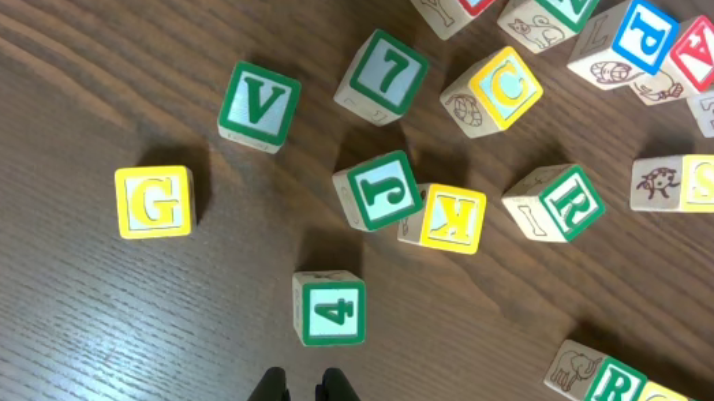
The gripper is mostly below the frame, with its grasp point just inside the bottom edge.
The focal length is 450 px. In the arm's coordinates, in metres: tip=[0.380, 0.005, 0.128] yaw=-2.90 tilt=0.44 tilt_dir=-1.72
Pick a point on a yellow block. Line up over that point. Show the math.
Yellow block: at (154, 203)
Where the gripper would land: (250, 287)
Error right in the picture ≈ -0.044 m
Error up in the picture ≈ 0.042 m
Picture right, in the arm's axes = (cos(yaw), sin(yaw)) = (cos(-2.90), sin(-2.90)) = (-0.971, -0.239)
Picture up, in the arm's axes = (-sin(yaw), cos(yaw)) = (0.239, -0.971)
Move = error right × picture right + error up × picture up = -0.044 × (-0.971, -0.239) + 0.042 × (0.239, -0.971) = (0.053, -0.030) m
Goal = tip + move = (0.380, 0.005) + (0.053, -0.030) = (0.433, -0.025) m
Distance to move = √(0.053² + (-0.030)²) = 0.061 m
Lined up already (within 0.02 m)? 0.061 ≥ 0.02, so no
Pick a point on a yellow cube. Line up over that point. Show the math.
Yellow cube: at (443, 228)
Where the gripper would land: (250, 287)
Error right in the picture ≈ 0.088 m
Error up in the picture ≈ 0.032 m
Picture right, in the arm's axes = (cos(yaw), sin(yaw)) = (cos(-2.90), sin(-2.90)) = (-0.971, -0.239)
Picture up, in the arm's axes = (-sin(yaw), cos(yaw)) = (0.239, -0.971)
Move = error right × picture right + error up × picture up = 0.088 × (-0.971, -0.239) + 0.032 × (0.239, -0.971) = (-0.078, -0.052) m
Goal = tip + move = (0.380, 0.005) + (-0.078, -0.052) = (0.302, -0.047) m
Distance to move = √((-0.078)² + (-0.052)²) = 0.094 m
Lined up already (within 0.02 m)? 0.094 ≥ 0.02, so no
